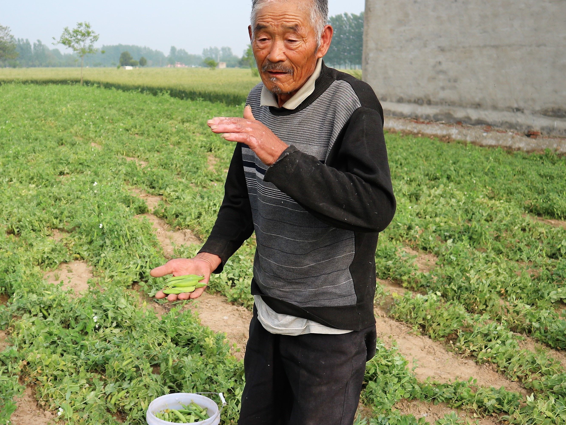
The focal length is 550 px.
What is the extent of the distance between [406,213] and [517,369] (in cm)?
350

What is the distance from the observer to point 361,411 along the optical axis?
3.68 meters

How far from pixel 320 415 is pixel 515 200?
293 inches

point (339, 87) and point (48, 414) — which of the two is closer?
point (339, 87)

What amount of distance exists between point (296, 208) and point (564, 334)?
370 centimetres

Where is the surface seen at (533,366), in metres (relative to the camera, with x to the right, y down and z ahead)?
(1.87, 1.15, 4.18)

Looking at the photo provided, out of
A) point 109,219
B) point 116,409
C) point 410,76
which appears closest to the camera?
point 116,409

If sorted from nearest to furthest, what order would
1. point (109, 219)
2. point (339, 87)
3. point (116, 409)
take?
1. point (339, 87)
2. point (116, 409)
3. point (109, 219)

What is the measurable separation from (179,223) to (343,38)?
256 ft

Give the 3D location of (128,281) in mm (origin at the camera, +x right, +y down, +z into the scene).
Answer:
(-1485, 661, 5233)

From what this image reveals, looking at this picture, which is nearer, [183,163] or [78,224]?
[78,224]

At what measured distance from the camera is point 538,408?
11.8 ft

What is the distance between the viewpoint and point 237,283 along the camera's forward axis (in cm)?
529

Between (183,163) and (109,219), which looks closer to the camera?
(109,219)

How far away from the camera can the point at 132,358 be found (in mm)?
3726

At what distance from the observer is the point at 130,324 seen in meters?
4.33

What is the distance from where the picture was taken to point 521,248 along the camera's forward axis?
6480 mm

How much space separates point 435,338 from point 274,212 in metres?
3.20

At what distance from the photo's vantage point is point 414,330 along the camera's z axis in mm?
4777

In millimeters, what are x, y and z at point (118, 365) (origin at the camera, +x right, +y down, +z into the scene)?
(-1110, 1033, 3670)

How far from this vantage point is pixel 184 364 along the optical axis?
3.74m

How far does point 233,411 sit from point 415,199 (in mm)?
5904

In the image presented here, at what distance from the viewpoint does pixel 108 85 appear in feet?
120
